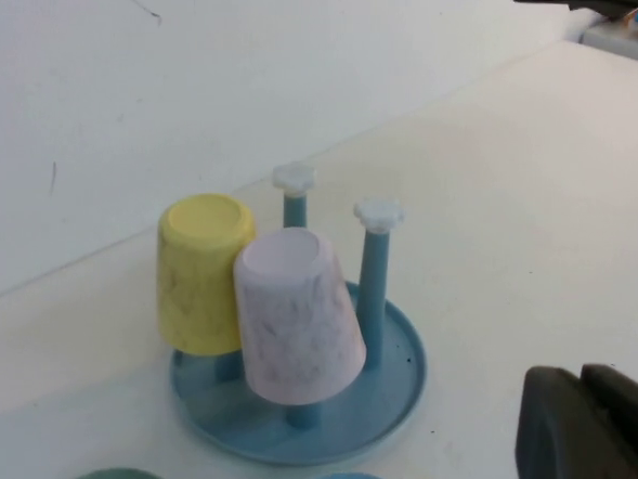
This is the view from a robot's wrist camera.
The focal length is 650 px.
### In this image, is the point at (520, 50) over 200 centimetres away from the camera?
No

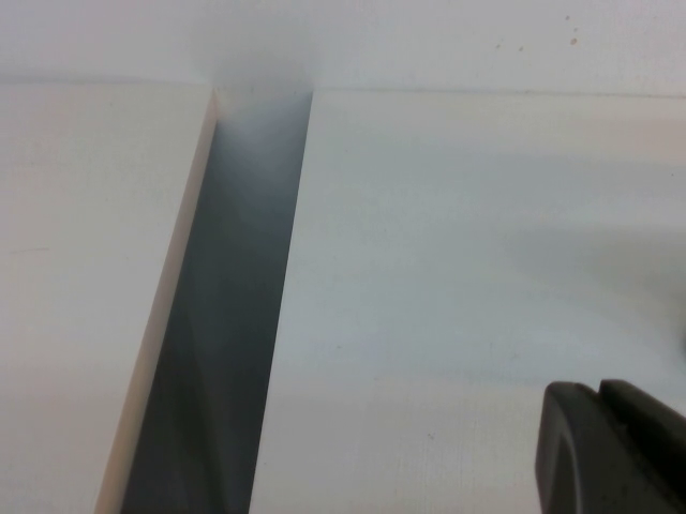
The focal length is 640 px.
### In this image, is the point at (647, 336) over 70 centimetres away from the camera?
No

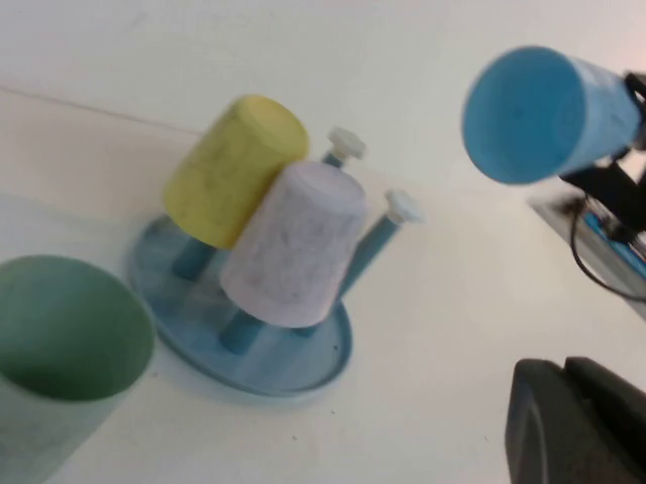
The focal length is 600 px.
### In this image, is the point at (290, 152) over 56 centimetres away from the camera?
No

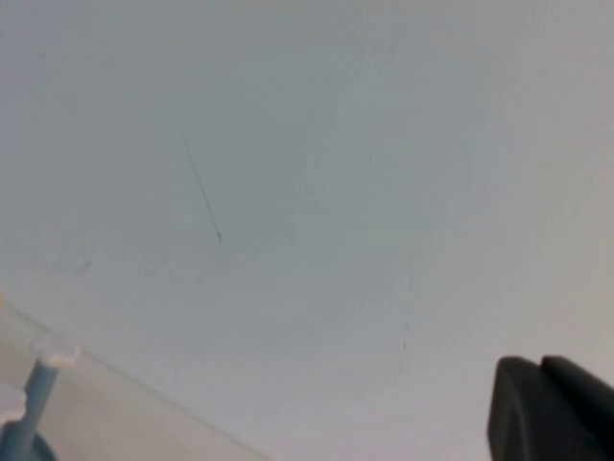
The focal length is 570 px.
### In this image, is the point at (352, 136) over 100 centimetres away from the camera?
No

